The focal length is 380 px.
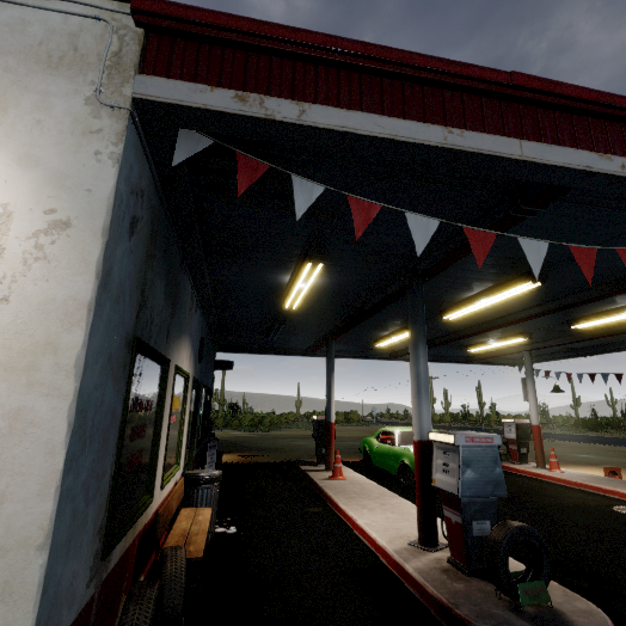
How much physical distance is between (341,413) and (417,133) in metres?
54.3

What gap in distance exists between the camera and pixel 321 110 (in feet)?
9.17

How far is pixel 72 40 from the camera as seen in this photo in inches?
99.3

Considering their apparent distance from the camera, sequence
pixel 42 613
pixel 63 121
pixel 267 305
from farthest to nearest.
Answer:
pixel 267 305
pixel 63 121
pixel 42 613

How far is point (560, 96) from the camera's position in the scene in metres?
3.23

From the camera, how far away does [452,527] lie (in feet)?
15.9

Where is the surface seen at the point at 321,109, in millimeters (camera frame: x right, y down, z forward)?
(65, -1529, 2799)

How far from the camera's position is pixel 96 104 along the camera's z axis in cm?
245

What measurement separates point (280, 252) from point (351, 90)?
3.18 meters

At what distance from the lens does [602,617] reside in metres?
3.67

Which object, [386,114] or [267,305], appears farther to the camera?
[267,305]

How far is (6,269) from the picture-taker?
2132 millimetres

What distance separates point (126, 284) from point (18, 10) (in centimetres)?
196

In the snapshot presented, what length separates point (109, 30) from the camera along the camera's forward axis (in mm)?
2574

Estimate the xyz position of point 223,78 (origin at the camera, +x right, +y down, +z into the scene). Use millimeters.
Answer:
(-650, -1714, 2716)

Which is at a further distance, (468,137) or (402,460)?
(402,460)

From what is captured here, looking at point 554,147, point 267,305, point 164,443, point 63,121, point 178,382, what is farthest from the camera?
point 267,305

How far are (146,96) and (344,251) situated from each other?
367cm

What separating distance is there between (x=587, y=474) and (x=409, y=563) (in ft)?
33.2

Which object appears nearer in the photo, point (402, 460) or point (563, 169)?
point (563, 169)

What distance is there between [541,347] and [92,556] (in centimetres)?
1388

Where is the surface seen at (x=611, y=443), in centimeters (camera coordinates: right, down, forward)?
(1744, 761, 2269)

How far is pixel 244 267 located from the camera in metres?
6.55
